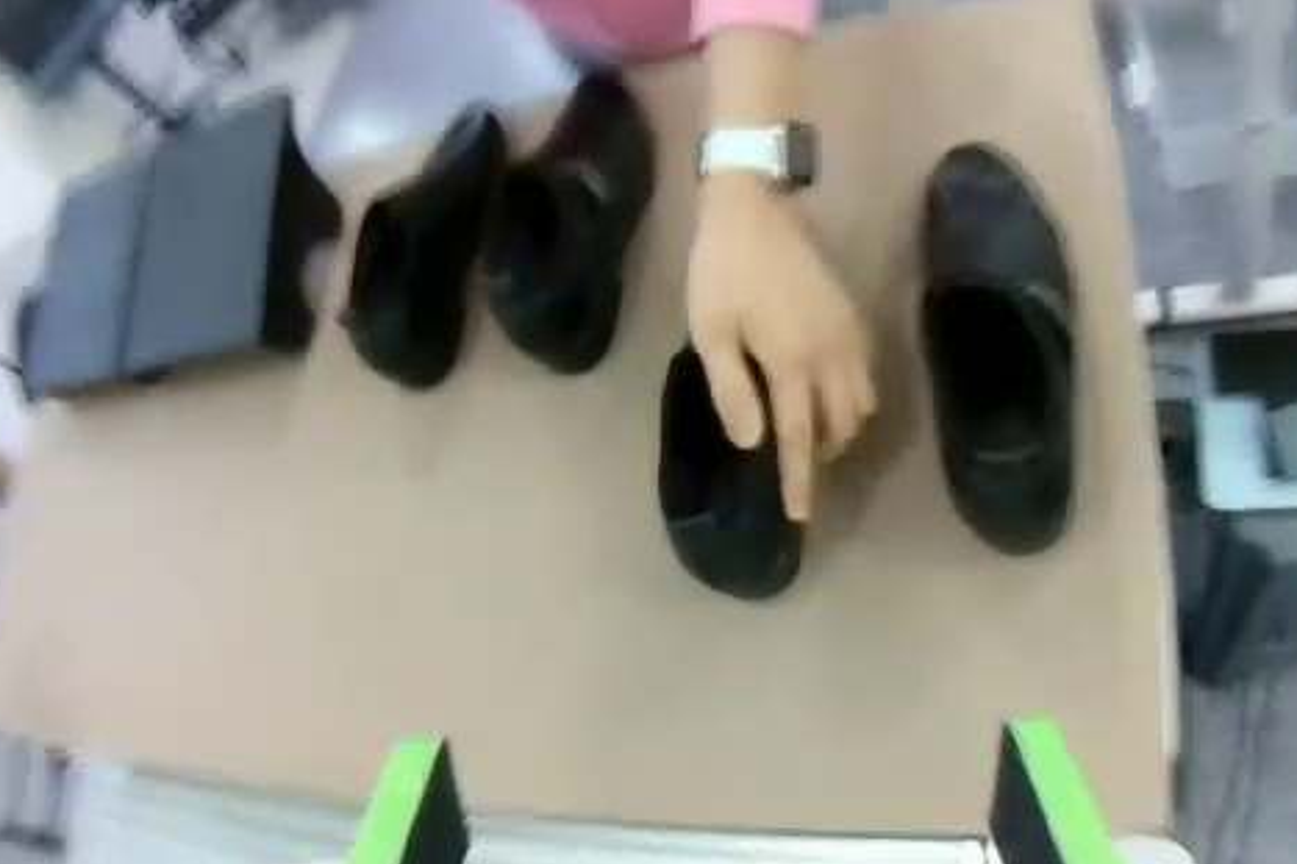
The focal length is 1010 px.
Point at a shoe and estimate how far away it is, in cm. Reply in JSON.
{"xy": [717, 520], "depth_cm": 53.0}
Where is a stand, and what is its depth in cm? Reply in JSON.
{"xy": [170, 256], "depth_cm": 87.4}
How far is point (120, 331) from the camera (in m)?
0.896
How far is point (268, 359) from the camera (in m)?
0.881
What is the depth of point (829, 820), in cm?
53.2
